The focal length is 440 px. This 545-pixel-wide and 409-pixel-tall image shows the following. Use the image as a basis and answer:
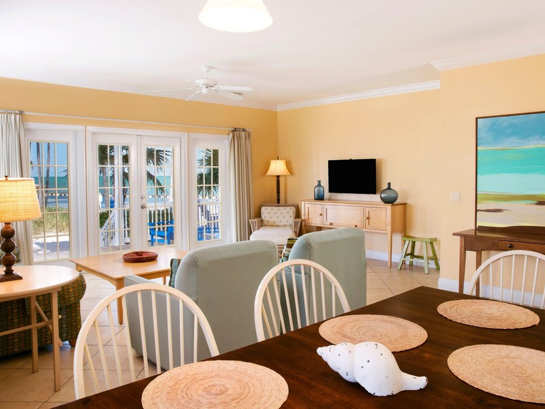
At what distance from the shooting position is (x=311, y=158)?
7.81 meters

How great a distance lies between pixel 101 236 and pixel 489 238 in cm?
494

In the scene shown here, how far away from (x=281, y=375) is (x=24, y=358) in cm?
291

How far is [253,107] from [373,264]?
346cm

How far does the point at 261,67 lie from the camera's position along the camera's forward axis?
17.2 ft

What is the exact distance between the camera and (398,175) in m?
6.64

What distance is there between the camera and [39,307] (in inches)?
127

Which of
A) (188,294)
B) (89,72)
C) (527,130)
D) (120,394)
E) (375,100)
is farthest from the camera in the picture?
(375,100)

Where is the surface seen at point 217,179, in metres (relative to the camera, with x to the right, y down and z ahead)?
(-0.95, -0.43, 7.61)

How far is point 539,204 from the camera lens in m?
4.41

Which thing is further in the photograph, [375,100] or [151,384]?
[375,100]

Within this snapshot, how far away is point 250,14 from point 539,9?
8.75 feet

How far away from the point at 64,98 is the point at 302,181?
4.07 m

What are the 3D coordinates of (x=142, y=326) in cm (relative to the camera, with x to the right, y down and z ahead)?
(-44, 42, 151)

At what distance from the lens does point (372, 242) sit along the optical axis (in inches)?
278

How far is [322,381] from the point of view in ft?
3.99

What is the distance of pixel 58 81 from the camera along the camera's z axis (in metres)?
5.70

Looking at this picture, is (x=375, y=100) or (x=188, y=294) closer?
(x=188, y=294)

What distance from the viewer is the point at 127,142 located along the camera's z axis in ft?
21.1

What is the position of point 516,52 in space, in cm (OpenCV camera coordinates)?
(248, -154, 450)

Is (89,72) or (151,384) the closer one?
(151,384)

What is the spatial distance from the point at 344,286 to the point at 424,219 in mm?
3476

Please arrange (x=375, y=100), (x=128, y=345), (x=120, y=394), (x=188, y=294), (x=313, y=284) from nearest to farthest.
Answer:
(x=120, y=394) < (x=128, y=345) < (x=313, y=284) < (x=188, y=294) < (x=375, y=100)
